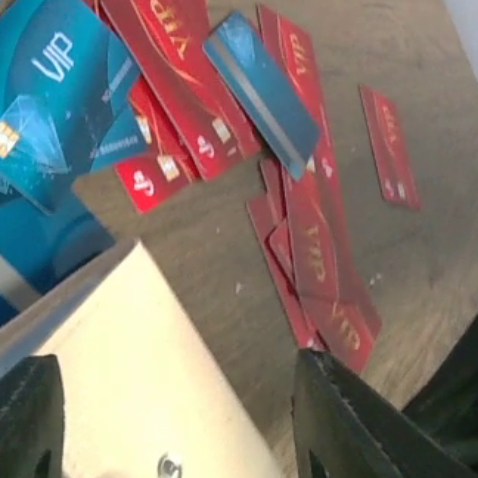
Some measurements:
(1) If the hand sits mid-frame, which side of it, right or left, has more room to spare because of the red card at <394, 168>?
Solution: Left.
(2) What sign is the red card at <394, 168>'s horizontal offset from centre if rightward counts as positive, positive or negative?
Solution: Positive.
